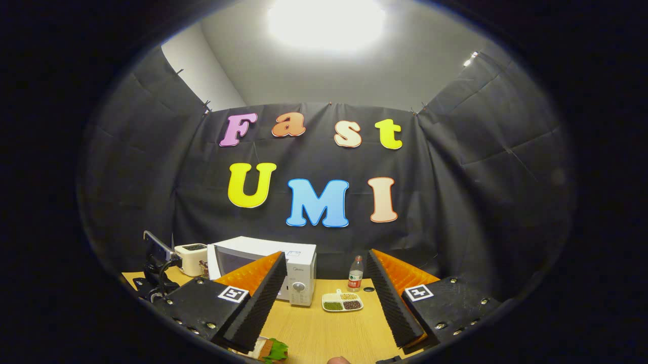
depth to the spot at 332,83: 198.7 centimetres
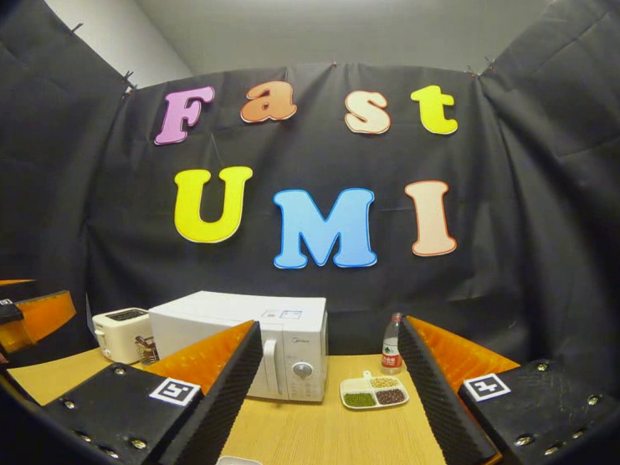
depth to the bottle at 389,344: 64.6 centimetres
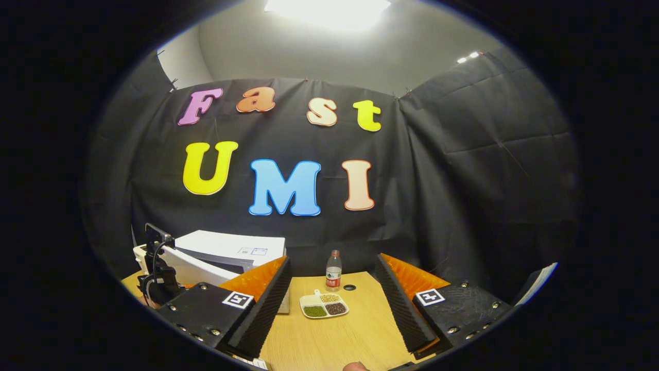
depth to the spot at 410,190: 88.7 centimetres
